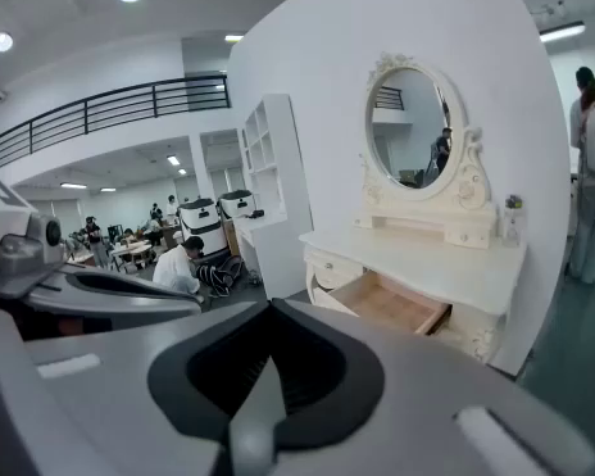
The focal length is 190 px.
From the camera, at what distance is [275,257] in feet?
5.64

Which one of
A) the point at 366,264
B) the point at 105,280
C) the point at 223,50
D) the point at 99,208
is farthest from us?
the point at 99,208

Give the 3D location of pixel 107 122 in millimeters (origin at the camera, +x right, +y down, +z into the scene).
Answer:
(-3355, -1916, 2073)

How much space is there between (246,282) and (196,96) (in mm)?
3683

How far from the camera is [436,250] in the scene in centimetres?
64.6

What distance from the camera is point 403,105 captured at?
2.394 feet

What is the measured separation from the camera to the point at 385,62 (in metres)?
0.64

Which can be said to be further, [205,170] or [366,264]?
[205,170]

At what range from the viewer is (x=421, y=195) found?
80.7cm

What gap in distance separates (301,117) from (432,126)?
1.08 metres

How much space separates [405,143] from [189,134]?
12.080 ft

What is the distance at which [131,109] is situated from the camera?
2.26m

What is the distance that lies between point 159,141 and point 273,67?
268.1cm

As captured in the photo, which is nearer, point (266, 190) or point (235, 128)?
point (266, 190)

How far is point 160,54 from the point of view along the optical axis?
225.5 centimetres

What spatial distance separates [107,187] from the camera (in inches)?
135.80

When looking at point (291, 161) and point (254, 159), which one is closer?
point (291, 161)

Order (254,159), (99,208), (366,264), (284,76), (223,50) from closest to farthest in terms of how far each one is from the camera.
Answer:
(366,264) → (284,76) → (254,159) → (223,50) → (99,208)

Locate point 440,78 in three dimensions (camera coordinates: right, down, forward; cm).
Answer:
(58.1, -58.3, 51.2)

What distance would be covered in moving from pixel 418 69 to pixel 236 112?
344.1cm

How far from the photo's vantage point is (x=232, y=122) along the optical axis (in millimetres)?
3313

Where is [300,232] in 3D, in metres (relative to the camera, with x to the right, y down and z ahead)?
(0.030, -0.046, 1.794)

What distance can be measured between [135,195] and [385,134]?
5.57 metres
